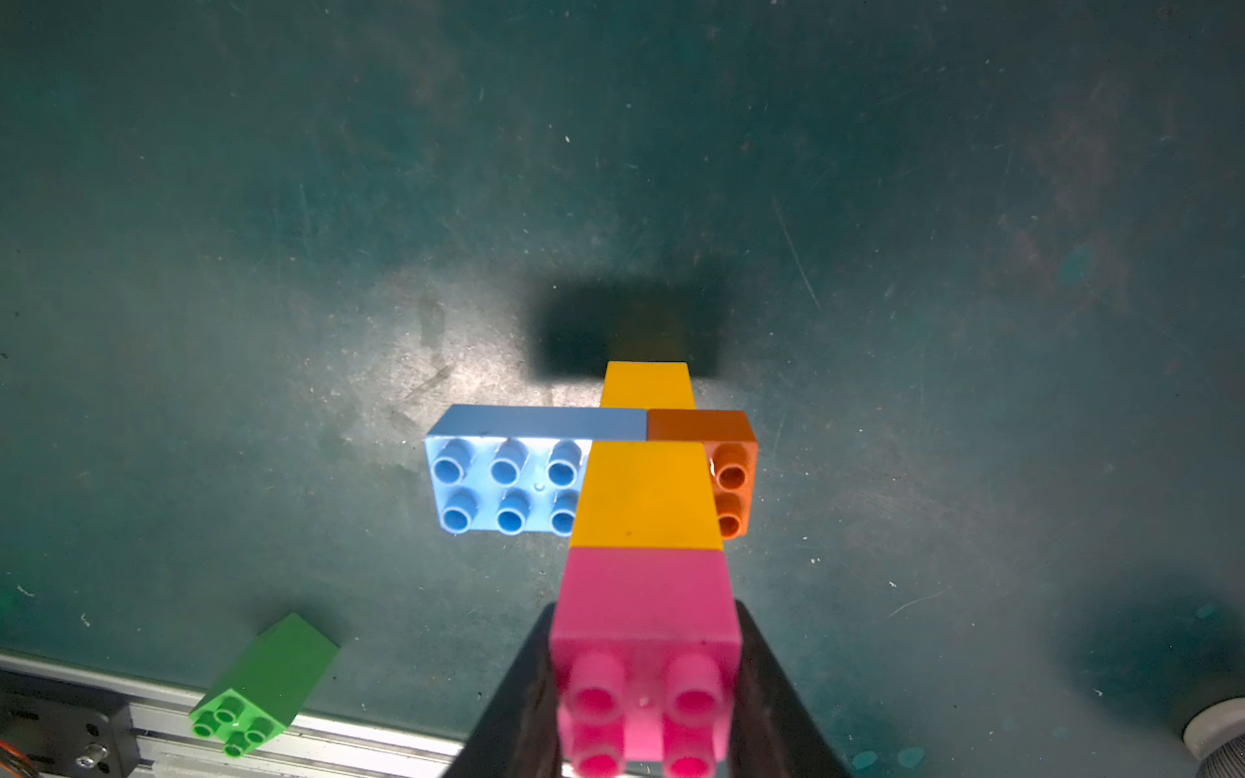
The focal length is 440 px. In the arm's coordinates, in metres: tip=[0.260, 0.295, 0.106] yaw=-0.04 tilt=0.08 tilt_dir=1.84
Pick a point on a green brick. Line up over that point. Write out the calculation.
Green brick: at (248, 708)
Where the gripper would land: (634, 631)
Gap right in the picture: about -0.177 m
Gap up in the picture: about -0.122 m
Picture right, in the arm's axes = (cos(yaw), sin(yaw)) = (cos(-0.04), sin(-0.04)) = (0.999, -0.040)
Picture up, in the arm's axes = (-sin(yaw), cos(yaw)) = (0.040, 0.999)
Move = gap right * picture right + gap up * picture up = -0.177 * (0.999, -0.040) + (-0.122) * (0.040, 0.999) = (-0.182, -0.115) m
New position = tip + move = (0.260, 0.295) + (-0.182, -0.115) = (0.078, 0.180) m
Distance to move = sqrt((-0.182)^2 + (-0.115)^2) = 0.215 m
Already lined up (within 0.02 m)? 0.215 >= 0.02, so no
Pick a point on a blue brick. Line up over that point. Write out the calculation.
Blue brick: at (508, 458)
Where the gripper would land: (634, 631)
Gap right in the picture: about -0.035 m
Gap up in the picture: about 0.021 m
Picture right, in the arm's axes = (cos(yaw), sin(yaw)) = (cos(-0.04), sin(-0.04)) = (0.999, -0.040)
Picture up, in the arm's axes = (-sin(yaw), cos(yaw)) = (0.040, 0.999)
Move = gap right * picture right + gap up * picture up = -0.035 * (0.999, -0.040) + 0.021 * (0.040, 0.999) = (-0.034, 0.022) m
New position = tip + move = (0.260, 0.295) + (-0.034, 0.022) = (0.226, 0.317) m
Distance to move = sqrt((-0.034)^2 + 0.022^2) = 0.040 m
Already lined up (within 0.02 m)? 0.040 >= 0.02, so no
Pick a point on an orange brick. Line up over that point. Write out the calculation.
Orange brick: at (715, 428)
Where the gripper would land: (634, 631)
Gap right in the picture: about 0.021 m
Gap up in the picture: about 0.026 m
Picture right, in the arm's axes = (cos(yaw), sin(yaw)) = (cos(-0.04), sin(-0.04)) = (0.999, -0.040)
Picture up, in the arm's axes = (-sin(yaw), cos(yaw)) = (0.040, 0.999)
Move = gap right * picture right + gap up * picture up = 0.021 * (0.999, -0.040) + 0.026 * (0.040, 0.999) = (0.022, 0.025) m
New position = tip + move = (0.260, 0.295) + (0.022, 0.025) = (0.282, 0.320) m
Distance to move = sqrt(0.022^2 + 0.025^2) = 0.033 m
Already lined up (within 0.02 m)? 0.033 >= 0.02, so no
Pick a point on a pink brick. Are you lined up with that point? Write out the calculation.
Pink brick: at (646, 622)
Where the gripper would land: (634, 631)
Gap right in the picture: about 0.002 m
Gap up in the picture: about 0.022 m
Picture right, in the arm's axes = (cos(yaw), sin(yaw)) = (cos(-0.04), sin(-0.04)) = (0.999, -0.040)
Picture up, in the arm's axes = (-sin(yaw), cos(yaw)) = (0.040, 0.999)
Move = gap right * picture right + gap up * picture up = 0.002 * (0.999, -0.040) + 0.022 * (0.040, 0.999) = (0.003, 0.022) m
New position = tip + move = (0.260, 0.295) + (0.003, 0.022) = (0.263, 0.317) m
Distance to move = sqrt(0.003^2 + 0.022^2) = 0.022 m
Lined up (within 0.02 m)? 0.022 >= 0.02, so no
